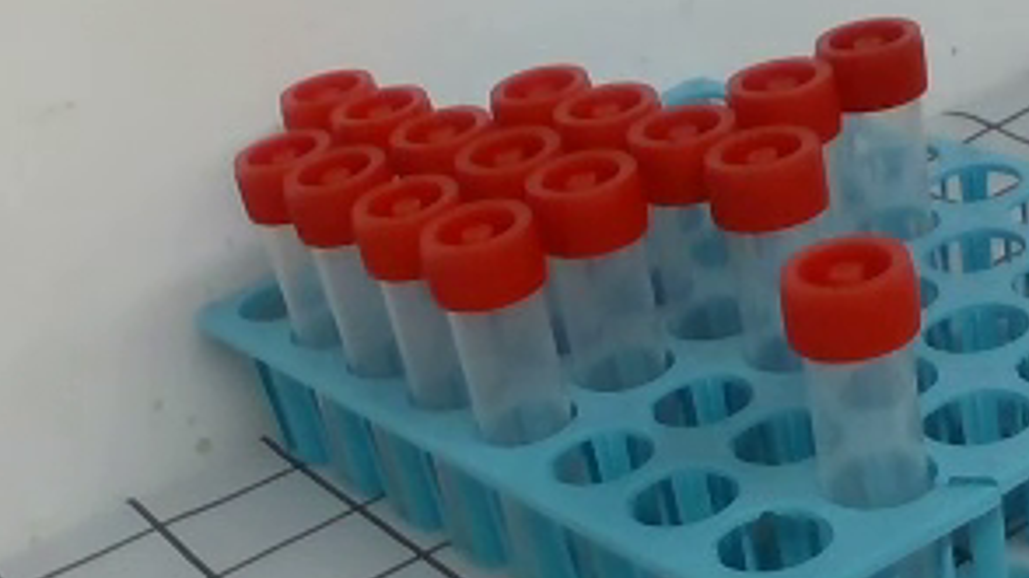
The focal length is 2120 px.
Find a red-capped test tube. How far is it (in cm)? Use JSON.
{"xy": [876, 57], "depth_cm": 56.2}
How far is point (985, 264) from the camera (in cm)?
58.3
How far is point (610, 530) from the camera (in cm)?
49.8
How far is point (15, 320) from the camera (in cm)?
61.2
